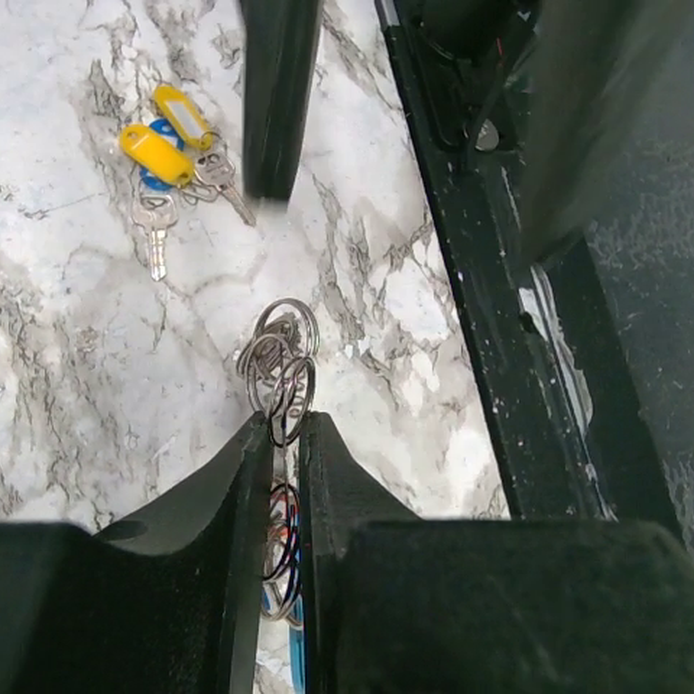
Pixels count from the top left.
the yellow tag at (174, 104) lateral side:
Left.
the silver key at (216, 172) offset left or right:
Left: 5 centimetres.
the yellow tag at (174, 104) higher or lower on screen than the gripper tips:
Higher.
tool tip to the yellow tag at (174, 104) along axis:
25 centimetres.
